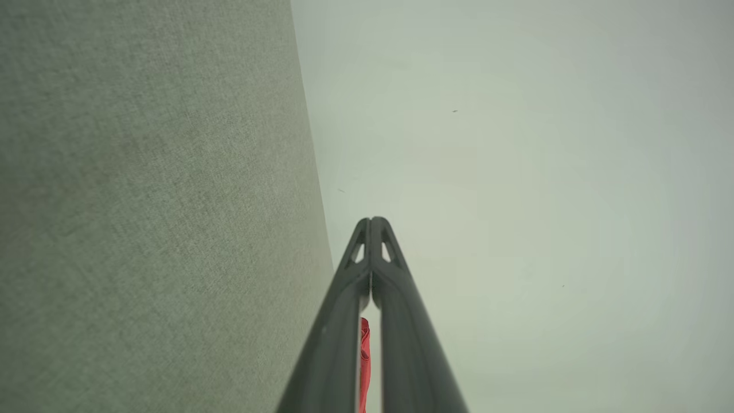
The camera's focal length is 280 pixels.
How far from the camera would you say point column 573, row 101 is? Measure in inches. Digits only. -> 17.5
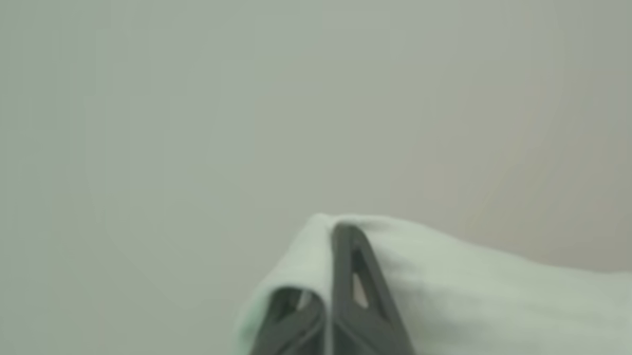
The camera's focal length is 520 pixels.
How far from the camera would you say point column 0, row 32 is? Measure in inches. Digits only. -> 11.6
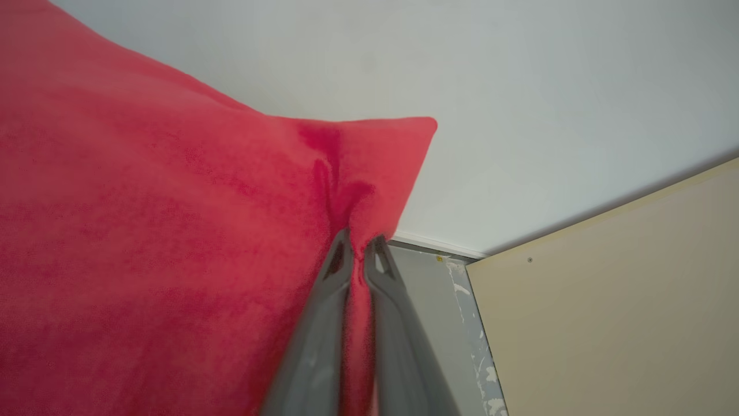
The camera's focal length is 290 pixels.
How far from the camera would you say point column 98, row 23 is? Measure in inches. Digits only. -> 9.5
